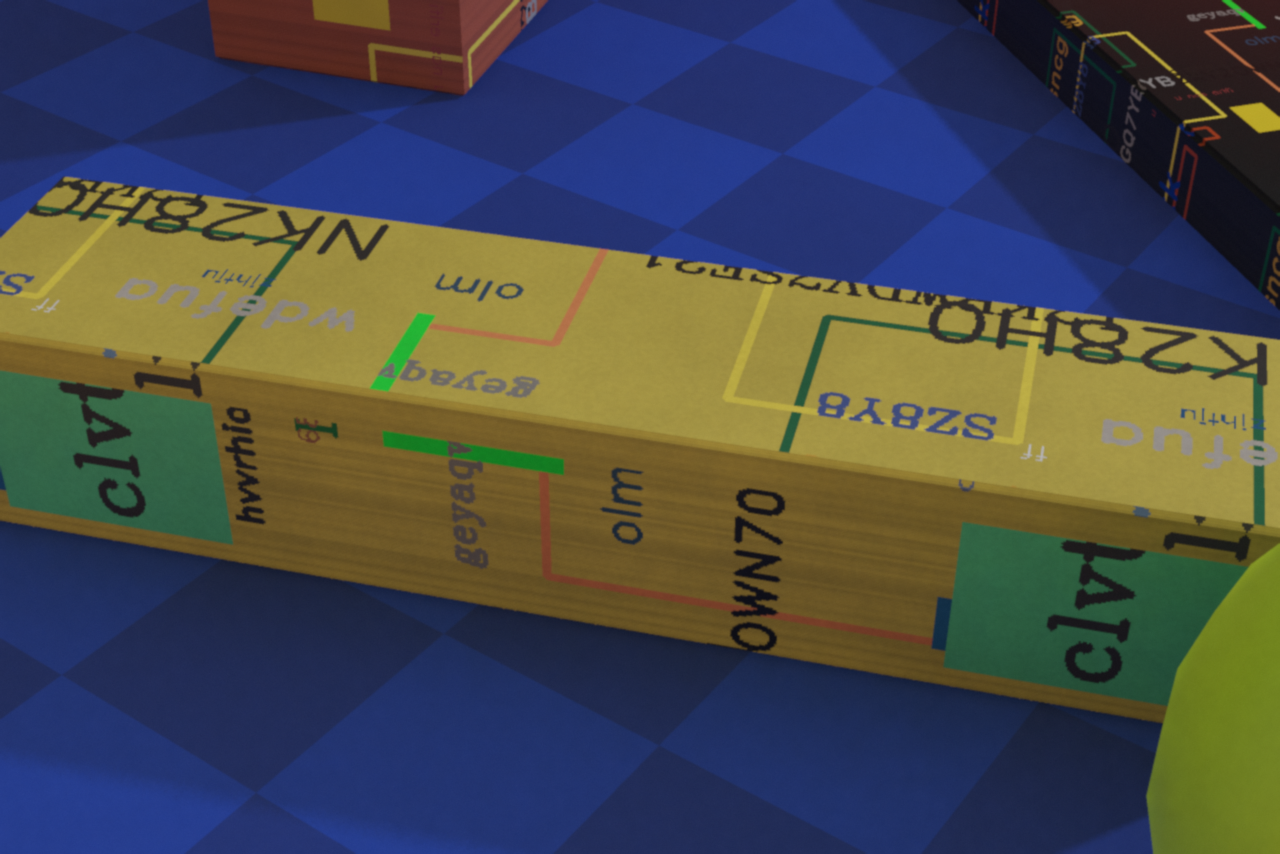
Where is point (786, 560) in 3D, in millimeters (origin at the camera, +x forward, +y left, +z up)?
(258, -20, -18)

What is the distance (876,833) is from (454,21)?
21.7 centimetres

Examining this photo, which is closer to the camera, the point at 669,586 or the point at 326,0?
the point at 669,586

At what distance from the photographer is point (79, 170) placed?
38.3 centimetres

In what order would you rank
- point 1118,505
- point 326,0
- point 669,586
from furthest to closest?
1. point 326,0
2. point 669,586
3. point 1118,505

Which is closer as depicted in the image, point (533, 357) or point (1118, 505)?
point (1118, 505)

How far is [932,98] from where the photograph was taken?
1.344 feet

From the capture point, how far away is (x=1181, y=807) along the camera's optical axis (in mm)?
191

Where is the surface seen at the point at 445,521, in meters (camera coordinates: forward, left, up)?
(0.270, 0.027, -0.013)

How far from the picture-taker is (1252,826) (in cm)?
17.9

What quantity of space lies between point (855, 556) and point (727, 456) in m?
0.022

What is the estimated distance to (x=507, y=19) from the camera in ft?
1.393

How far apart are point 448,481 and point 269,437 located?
0.086ft

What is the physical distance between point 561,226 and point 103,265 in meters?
0.104

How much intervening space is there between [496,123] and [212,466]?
14.6 cm

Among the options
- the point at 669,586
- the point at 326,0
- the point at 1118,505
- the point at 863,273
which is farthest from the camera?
the point at 326,0

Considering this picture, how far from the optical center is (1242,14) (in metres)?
0.404

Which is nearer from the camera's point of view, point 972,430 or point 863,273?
point 972,430

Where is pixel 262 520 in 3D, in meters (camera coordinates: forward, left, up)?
(0.279, 0.055, -0.014)

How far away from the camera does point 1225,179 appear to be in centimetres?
35.2

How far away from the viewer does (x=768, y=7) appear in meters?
0.447

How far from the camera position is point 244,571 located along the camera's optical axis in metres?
0.284

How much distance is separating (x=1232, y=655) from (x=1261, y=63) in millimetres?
226
